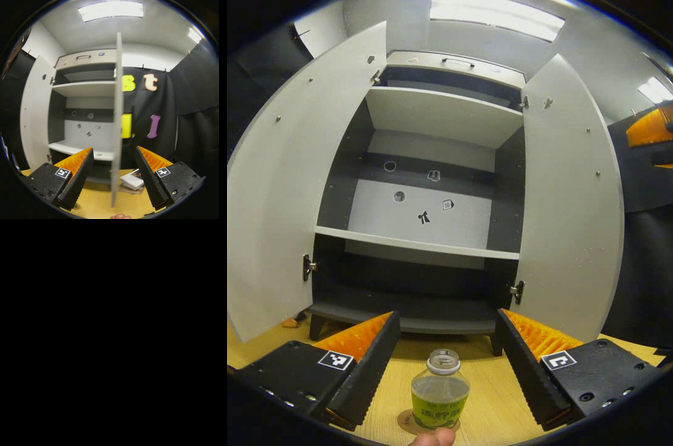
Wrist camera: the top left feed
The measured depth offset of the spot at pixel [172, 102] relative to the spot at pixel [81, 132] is 9.4 inches.
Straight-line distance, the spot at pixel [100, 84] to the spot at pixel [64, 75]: 17.3 inches.
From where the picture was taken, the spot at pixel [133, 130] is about 37.9 inches away.
